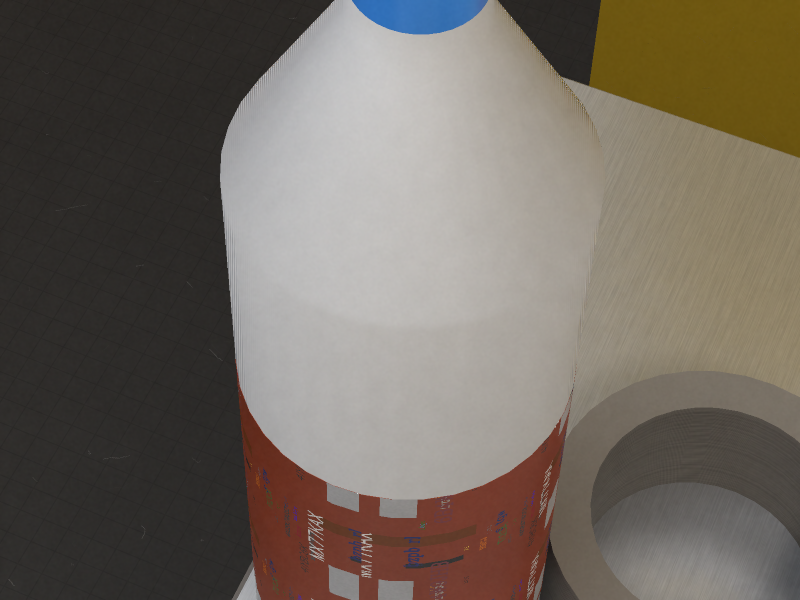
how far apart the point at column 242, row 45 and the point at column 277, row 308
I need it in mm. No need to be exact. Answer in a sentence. The distance separating the point at column 242, row 45 and the point at column 277, row 308 is roughly 1177 millimetres.
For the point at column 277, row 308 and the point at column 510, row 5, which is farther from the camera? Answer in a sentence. Looking at the point at column 277, row 308 and the point at column 510, row 5, the one further back is the point at column 510, row 5.
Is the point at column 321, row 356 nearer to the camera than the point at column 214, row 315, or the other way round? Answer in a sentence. In this photo, of the point at column 214, row 315 and the point at column 321, row 356, the one closer to the camera is the point at column 321, row 356.
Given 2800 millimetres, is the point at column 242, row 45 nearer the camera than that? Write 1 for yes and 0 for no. 1
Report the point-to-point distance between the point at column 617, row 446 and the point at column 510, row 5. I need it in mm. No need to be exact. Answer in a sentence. The 3D distance between the point at column 617, row 446 and the point at column 510, row 5 comes to 1035 millimetres.
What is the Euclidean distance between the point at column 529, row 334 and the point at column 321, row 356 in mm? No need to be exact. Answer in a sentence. The distance separating the point at column 529, row 334 and the point at column 321, row 356 is roughly 47 millimetres.
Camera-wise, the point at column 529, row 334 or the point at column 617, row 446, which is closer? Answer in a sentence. In this photo, of the point at column 529, row 334 and the point at column 617, row 446, the one closer to the camera is the point at column 529, row 334.
